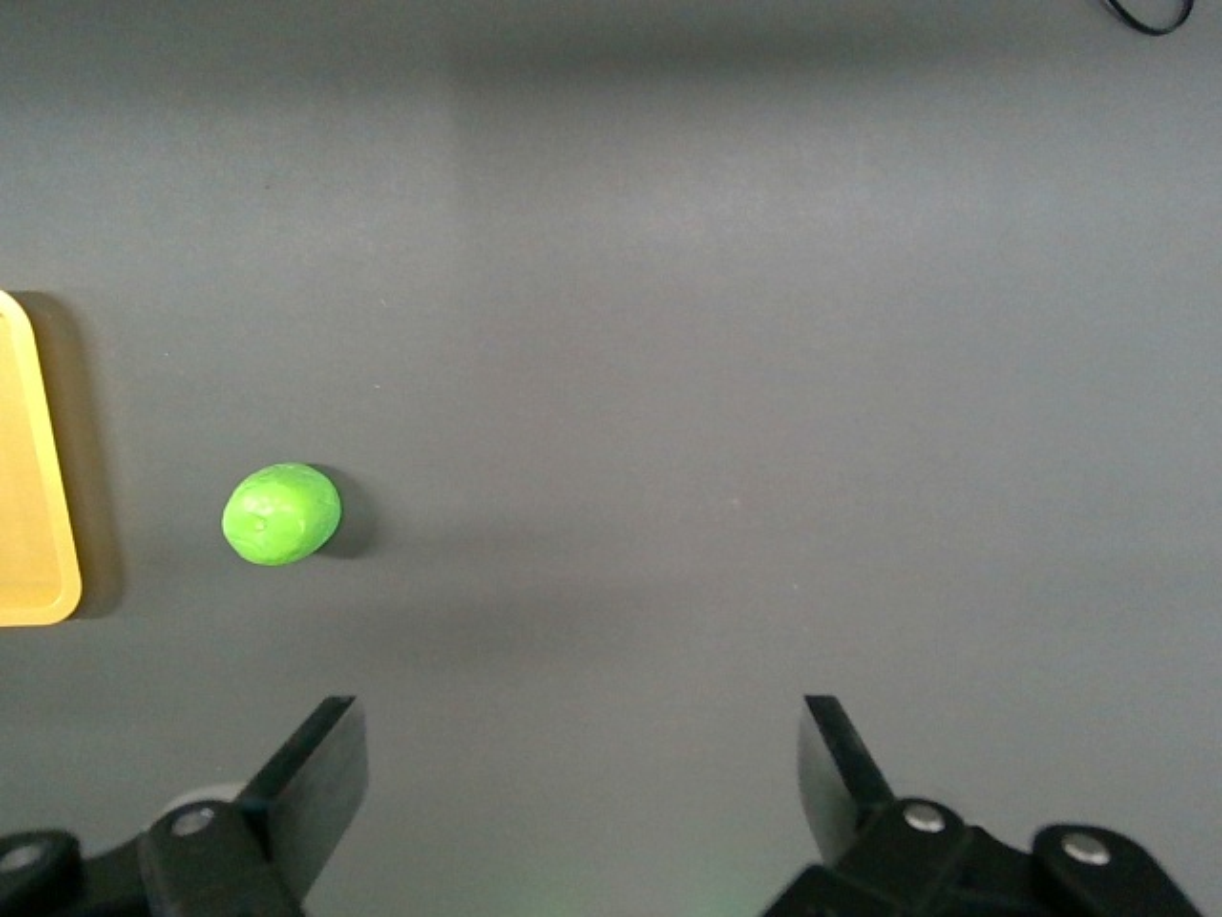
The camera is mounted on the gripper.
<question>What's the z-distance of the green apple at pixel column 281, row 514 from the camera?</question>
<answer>0.518 meters.</answer>
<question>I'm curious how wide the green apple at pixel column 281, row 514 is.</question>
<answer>0.081 meters.</answer>
